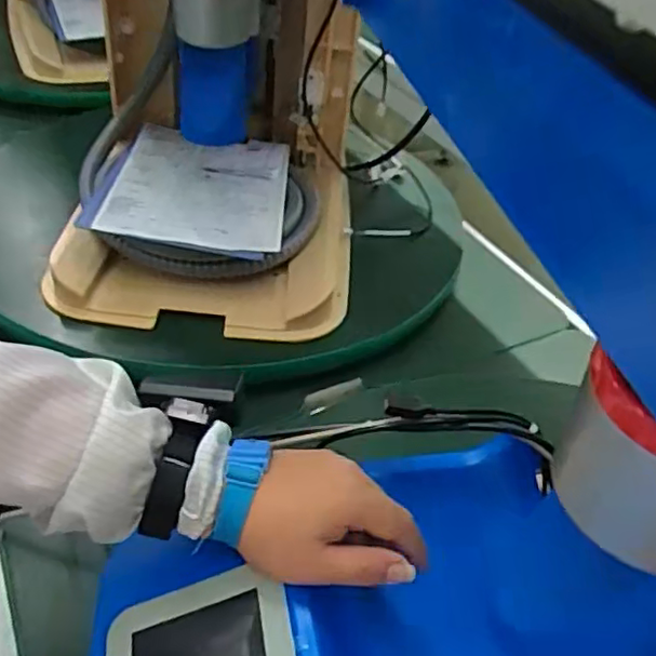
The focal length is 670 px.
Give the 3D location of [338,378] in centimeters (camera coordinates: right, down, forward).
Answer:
(1.2, 5.9, 77.4)

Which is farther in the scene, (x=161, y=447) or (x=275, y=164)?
(x=275, y=164)

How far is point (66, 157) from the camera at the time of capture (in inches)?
42.57

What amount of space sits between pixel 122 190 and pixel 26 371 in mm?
455

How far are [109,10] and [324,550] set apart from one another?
752mm

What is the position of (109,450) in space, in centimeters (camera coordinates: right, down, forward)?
(-12.9, 7.2, 39.2)

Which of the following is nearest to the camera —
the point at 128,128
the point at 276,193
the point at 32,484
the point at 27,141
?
the point at 32,484

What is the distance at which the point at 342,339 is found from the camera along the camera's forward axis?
0.760m

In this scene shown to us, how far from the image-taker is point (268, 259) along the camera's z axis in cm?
76.7

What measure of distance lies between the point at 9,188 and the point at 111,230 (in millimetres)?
477

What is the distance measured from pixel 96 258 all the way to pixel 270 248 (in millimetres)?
205

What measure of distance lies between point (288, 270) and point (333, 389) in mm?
157

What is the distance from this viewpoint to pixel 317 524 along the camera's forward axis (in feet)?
1.334

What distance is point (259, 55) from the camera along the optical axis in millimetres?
908

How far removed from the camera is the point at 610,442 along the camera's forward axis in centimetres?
28.5

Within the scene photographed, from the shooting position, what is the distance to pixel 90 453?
1.275 ft

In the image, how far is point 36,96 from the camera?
1.150 meters

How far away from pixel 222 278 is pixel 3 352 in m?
0.417

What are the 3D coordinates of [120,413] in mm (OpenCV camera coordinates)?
(-125, 52, 401)

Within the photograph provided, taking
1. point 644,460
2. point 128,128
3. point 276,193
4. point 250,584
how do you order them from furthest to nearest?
point 128,128 → point 276,193 → point 250,584 → point 644,460

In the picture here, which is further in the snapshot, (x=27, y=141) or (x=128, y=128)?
(x=27, y=141)

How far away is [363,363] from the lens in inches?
31.58

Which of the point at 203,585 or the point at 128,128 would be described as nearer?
the point at 203,585
